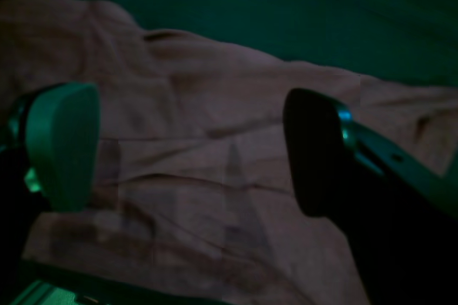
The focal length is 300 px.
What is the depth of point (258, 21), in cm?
22.2
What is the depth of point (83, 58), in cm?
22.1
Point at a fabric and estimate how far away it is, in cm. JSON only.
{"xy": [186, 229], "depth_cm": 21.7}
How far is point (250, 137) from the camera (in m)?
0.220
